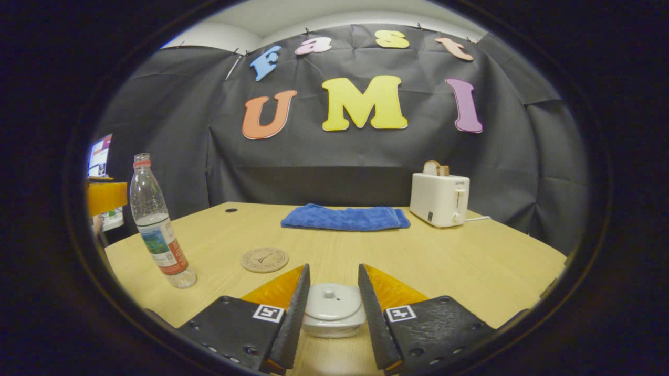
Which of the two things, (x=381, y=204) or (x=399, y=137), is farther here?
(x=381, y=204)

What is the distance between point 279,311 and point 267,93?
1.055 meters

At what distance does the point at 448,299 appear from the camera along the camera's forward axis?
2.26 inches

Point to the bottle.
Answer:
[156, 230]

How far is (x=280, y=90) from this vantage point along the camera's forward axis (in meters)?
0.767

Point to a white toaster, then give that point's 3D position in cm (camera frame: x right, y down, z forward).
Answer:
(439,199), at (29.9, 2.8, 42.6)

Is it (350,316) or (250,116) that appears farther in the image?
(250,116)

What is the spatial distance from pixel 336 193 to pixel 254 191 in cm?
45.0

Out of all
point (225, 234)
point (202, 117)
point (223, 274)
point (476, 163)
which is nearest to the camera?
point (223, 274)

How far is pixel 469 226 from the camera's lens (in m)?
0.408

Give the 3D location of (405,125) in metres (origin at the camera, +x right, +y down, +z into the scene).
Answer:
(0.288, -0.297, 0.631)

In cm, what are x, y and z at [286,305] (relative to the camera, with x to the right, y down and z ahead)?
(-2.6, 7.2, 7.0)

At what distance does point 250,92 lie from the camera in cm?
80.9

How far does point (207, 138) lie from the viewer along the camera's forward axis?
808 millimetres

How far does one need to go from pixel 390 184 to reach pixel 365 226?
1.017 ft

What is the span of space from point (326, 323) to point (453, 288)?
0.216 metres

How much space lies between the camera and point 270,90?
77.9 cm

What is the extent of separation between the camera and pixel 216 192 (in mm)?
904

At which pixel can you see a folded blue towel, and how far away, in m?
(345,217), 0.514 m

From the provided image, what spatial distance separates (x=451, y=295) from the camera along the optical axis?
0.503ft

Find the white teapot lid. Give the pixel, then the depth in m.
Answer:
(332, 302), 0.095 m
